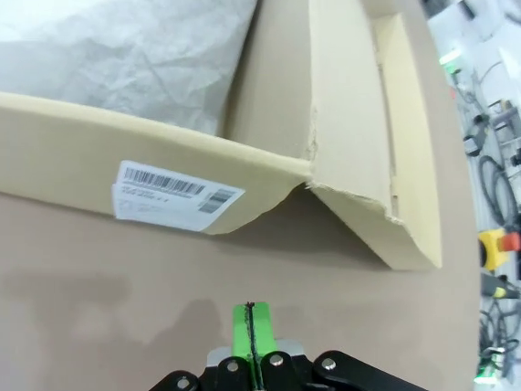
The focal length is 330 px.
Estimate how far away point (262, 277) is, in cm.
23.1
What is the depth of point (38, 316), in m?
0.17
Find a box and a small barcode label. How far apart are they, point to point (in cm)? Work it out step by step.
Box: at (327, 110), depth ≈ 13.3 cm
Small barcode label: at (140, 177), depth ≈ 12.6 cm
Gap in the image plane ≈ 8.2 cm
Depth gap = 13.3 − 12.6 = 0.7 cm
Straight-line distance = √(gap in the image plane² + depth gap²) = √(8.2² + 0.7²) = 8.2 cm
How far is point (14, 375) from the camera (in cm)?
15.6
